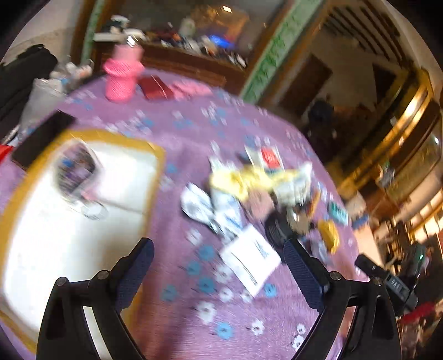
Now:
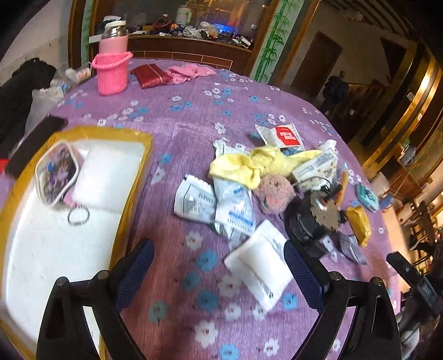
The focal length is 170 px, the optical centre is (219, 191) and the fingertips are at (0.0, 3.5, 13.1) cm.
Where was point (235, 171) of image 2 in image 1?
[227, 184]
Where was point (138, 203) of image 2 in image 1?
[151, 204]
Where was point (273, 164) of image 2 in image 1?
[257, 180]
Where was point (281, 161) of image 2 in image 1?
[264, 179]
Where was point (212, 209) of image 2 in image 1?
[210, 212]
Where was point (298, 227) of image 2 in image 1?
[276, 232]
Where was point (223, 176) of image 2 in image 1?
[219, 187]
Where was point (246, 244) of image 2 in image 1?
[236, 242]
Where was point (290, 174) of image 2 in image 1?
[271, 189]
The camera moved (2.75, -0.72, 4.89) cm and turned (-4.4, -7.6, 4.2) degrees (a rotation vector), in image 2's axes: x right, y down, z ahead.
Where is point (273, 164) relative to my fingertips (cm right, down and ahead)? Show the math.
In image 1: (257, 180)
Lens distortion: small
Corrected for the turn = (257, 180) rotated by (4.4, 7.6, -4.2) degrees = (281, 162)
Parallax in x = 281 − 273 = 8 px, too small to triangulate
Depth by eye ≈ 21.8 cm
Right of the camera ≈ 7.3 cm
Down from the camera ≈ -3.6 cm
From the fingertips = (right, down, depth) − fingertips = (7.3, -3.6, 21.8) − (0.0, 3.5, 13.1) = (7.3, -7.1, 8.7) cm
Would the fingertips close on that exact spot? no
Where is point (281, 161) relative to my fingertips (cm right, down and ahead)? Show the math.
In image 1: (264, 179)
Lens distortion: small
Corrected for the turn = (264, 179) rotated by (4.4, 7.6, -4.2) degrees = (288, 161)
Parallax in x = 288 − 281 = 7 px, too small to triangulate
Depth by eye ≈ 21.8 cm
Right of the camera ≈ 8.4 cm
Down from the camera ≈ -4.0 cm
From the fingertips = (right, down, depth) − fingertips = (8.4, -4.0, 21.8) − (0.0, 3.5, 13.1) = (8.4, -7.5, 8.7) cm
Would the fingertips close on that exact spot? no
